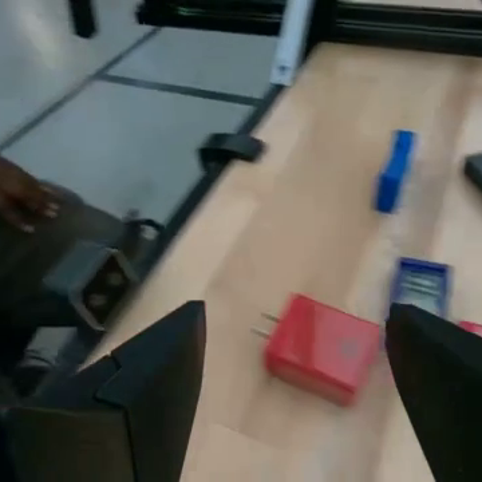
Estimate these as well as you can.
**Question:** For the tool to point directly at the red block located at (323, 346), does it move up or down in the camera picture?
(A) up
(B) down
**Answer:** (B) down

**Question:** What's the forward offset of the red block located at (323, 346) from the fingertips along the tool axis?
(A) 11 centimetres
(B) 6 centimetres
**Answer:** (A) 11 centimetres

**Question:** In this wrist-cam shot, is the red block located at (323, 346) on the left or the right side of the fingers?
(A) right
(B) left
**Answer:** (A) right

